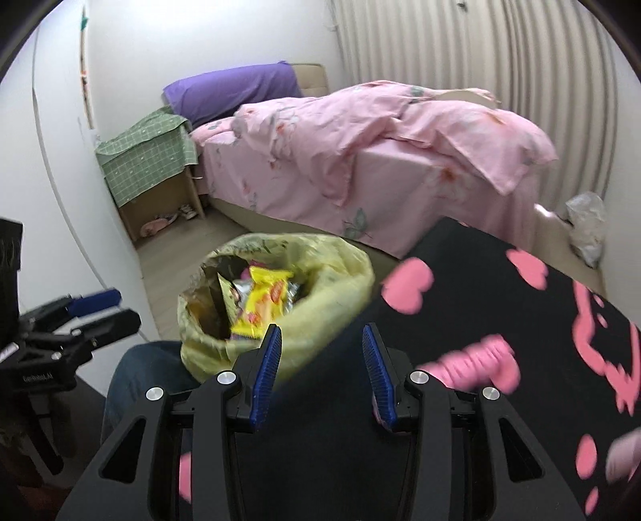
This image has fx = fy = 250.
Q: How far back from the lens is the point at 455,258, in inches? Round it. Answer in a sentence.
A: The z-distance from the camera to the point at 455,258 is 12 inches.
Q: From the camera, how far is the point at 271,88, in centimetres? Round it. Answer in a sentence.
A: From the viewpoint of this photo, the point at 271,88 is 165 centimetres away.
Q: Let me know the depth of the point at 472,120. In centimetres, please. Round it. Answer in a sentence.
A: Looking through the camera, the point at 472,120 is about 32 centimetres away.
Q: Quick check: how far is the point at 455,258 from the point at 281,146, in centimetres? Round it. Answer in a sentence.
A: distance from the point at 455,258 to the point at 281,146 is roughly 50 centimetres
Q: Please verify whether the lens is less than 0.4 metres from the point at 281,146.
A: no
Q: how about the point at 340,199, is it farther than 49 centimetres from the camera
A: yes
